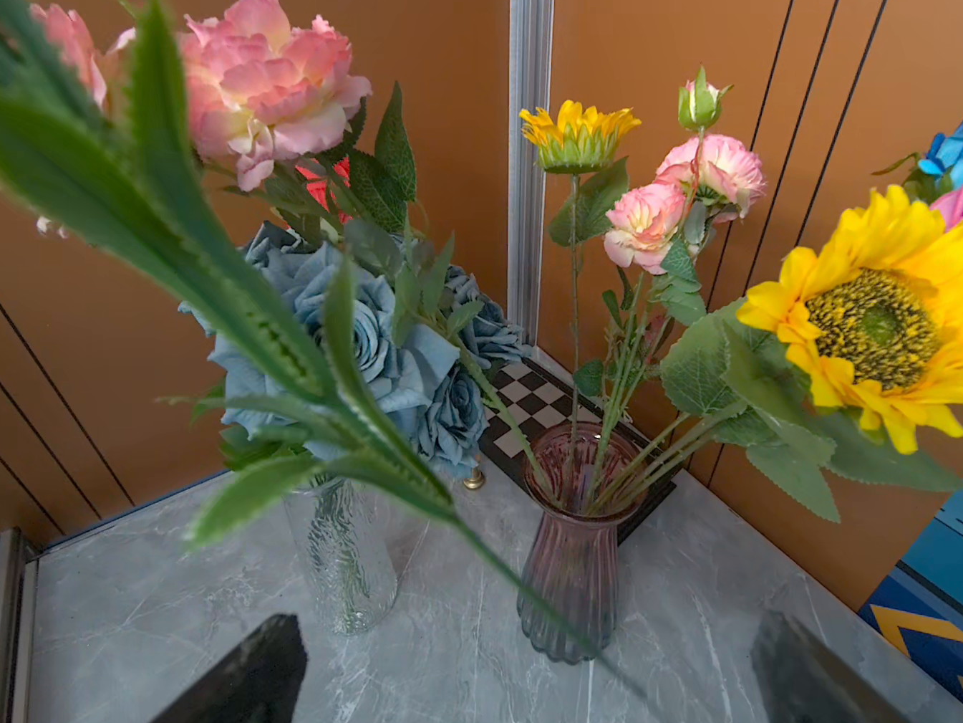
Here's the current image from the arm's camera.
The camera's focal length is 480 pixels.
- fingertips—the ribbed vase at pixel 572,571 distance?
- approximately 329 millimetres
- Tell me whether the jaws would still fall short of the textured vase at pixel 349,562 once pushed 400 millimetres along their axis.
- no
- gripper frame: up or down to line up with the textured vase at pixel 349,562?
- down
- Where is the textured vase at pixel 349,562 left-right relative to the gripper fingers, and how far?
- left 167 millimetres
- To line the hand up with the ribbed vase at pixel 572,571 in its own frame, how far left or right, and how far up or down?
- right 34 millimetres, down 236 millimetres
